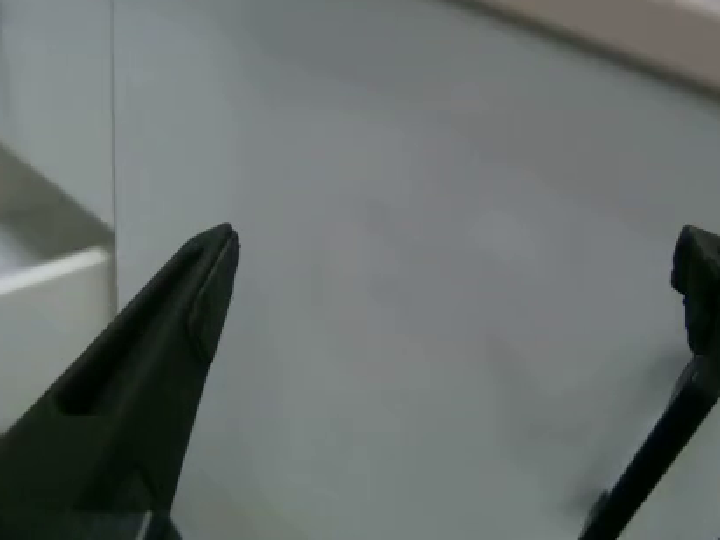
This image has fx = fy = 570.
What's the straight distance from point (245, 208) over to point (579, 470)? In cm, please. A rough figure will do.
22
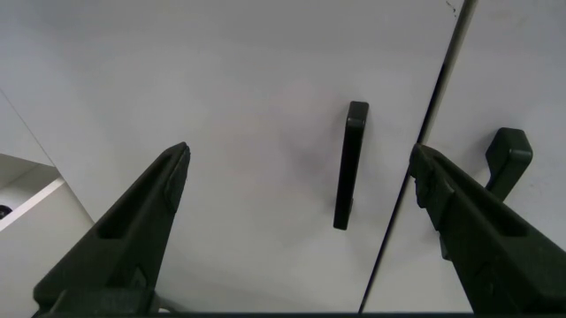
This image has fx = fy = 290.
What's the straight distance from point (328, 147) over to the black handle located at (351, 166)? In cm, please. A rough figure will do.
3
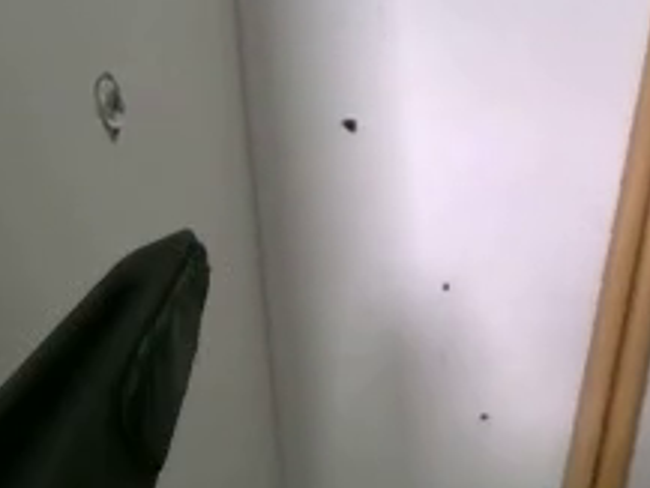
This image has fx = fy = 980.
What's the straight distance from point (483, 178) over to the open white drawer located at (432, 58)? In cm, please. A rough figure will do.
3
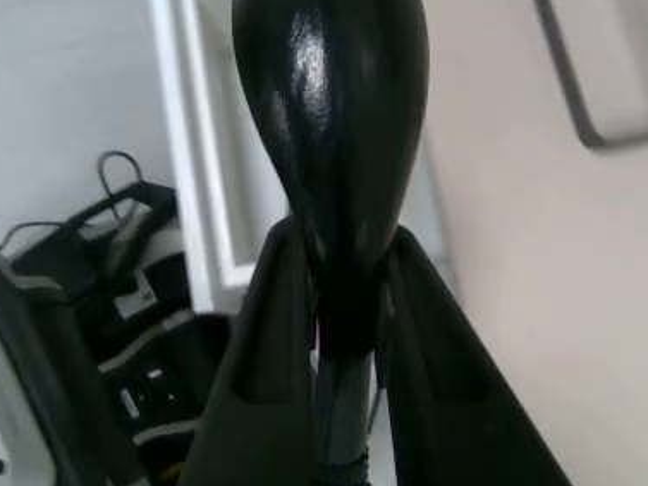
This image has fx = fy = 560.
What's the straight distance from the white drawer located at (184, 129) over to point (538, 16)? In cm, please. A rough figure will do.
37
